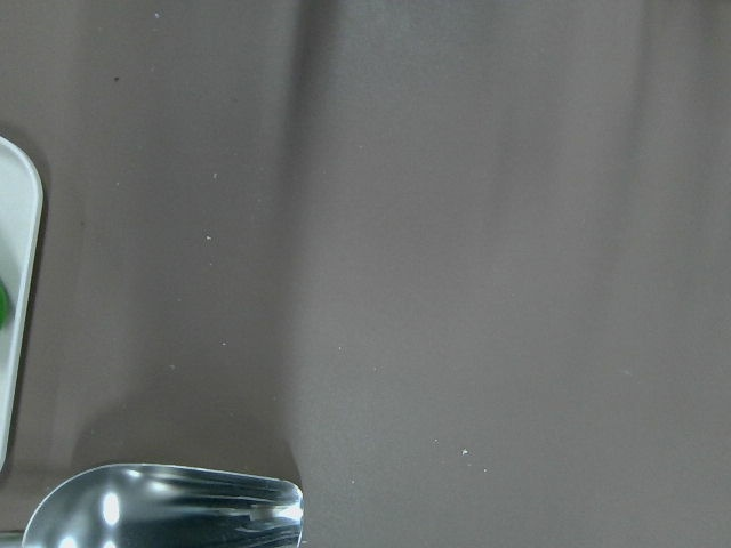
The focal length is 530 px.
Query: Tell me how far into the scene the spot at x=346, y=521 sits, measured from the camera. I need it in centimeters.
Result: 33.0
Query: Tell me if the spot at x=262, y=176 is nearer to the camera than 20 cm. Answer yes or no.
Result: No
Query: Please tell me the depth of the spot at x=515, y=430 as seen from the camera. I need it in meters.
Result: 0.328
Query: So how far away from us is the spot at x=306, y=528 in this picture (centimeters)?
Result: 33.1
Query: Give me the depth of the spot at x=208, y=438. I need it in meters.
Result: 0.325
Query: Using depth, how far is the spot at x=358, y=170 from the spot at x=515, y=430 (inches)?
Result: 7.4
